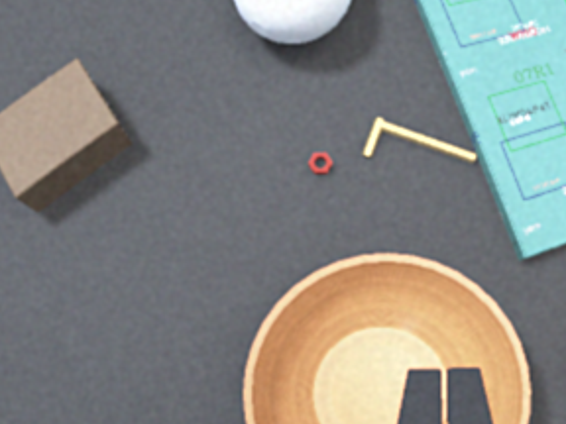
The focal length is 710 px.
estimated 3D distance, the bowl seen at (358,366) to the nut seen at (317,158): 0.100 meters
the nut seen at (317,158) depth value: 0.339 meters
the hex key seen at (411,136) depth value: 0.339 meters
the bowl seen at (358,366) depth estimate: 0.314 meters
